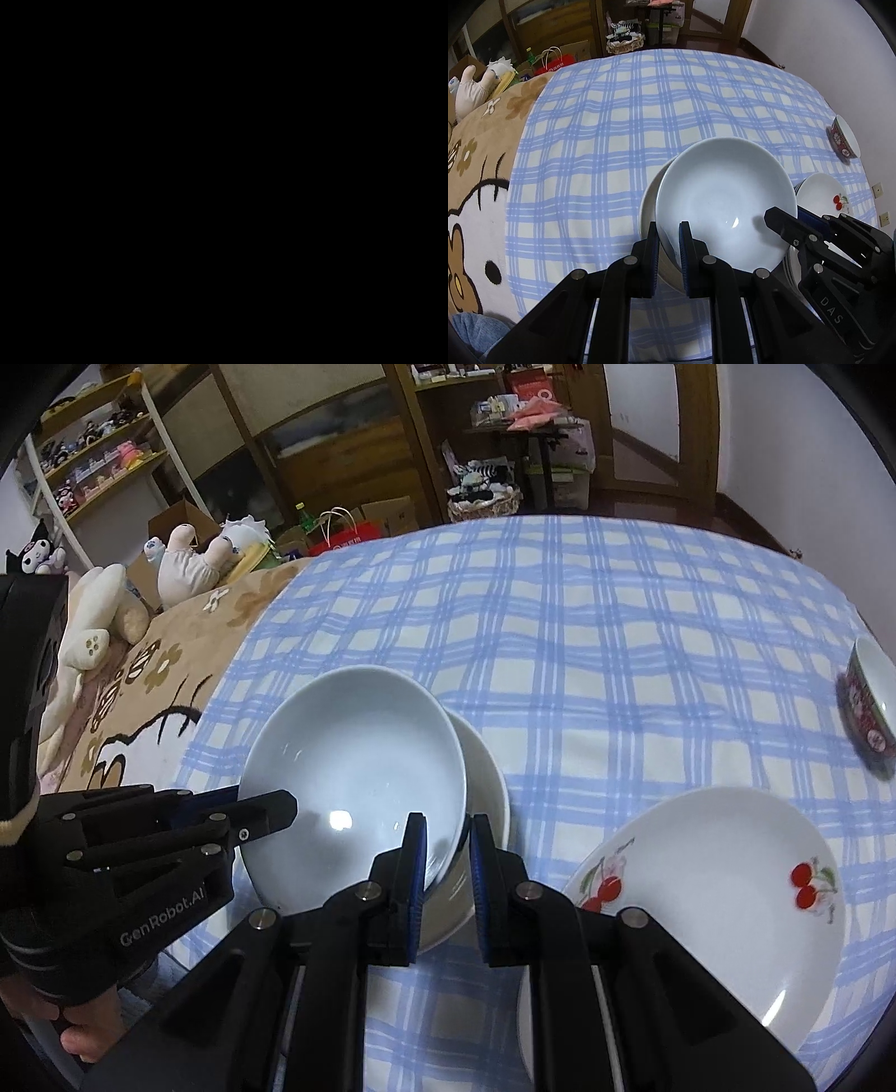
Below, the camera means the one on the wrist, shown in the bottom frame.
camera-to-point at x=514, y=590 minus camera-to-cherry-patterned plate at pixel x=710, y=897? Roughly is fine. Write numbers in words.

Seventeen centimetres

Please report the distance between the lens and the plain white bowl at pixel x=358, y=772. Roughly is fine. Write numbers in words.

Seventeen centimetres

Could you figure out which of the point at x=235, y=678 and the point at x=279, y=501 is farther away?

The point at x=279, y=501

Which lies at a shorter distance from the camera: the point at x=293, y=971 or the point at x=373, y=843?

The point at x=293, y=971

Is it the case that the point at x=230, y=501 lies farther from the camera than the point at x=575, y=618?

Yes

